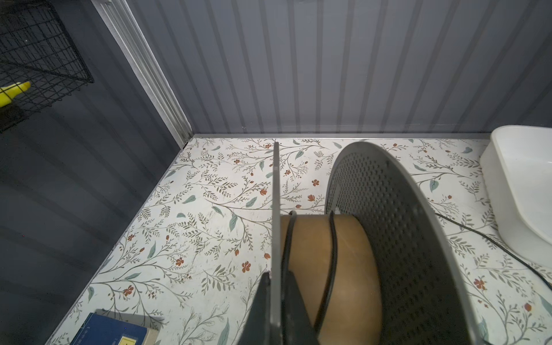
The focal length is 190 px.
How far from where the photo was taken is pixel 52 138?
0.341 m

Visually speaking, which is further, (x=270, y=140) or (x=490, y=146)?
(x=270, y=140)

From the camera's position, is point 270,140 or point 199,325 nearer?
point 199,325

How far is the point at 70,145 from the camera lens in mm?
366

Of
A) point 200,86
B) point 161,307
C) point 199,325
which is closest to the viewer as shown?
point 199,325

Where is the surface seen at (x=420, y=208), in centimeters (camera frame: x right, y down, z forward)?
(6.1, 1.4, 8.3)

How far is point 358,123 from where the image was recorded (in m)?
0.523

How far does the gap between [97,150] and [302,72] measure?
477mm

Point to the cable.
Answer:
(333,258)

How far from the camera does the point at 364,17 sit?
1.201 ft

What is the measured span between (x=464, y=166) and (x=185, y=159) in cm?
65.8

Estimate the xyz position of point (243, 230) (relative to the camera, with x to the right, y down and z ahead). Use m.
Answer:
(-0.065, 0.105, 0.380)

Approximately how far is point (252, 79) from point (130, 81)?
0.977 feet

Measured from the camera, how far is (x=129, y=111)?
47.5cm

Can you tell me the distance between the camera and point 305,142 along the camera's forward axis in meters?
0.518

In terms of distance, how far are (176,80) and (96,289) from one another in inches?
18.65

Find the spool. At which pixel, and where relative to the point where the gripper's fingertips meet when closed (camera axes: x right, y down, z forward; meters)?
(388, 239), offset (0.061, -0.017, 0.010)

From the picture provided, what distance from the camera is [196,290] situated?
12.61 inches

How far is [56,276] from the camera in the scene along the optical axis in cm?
35.1
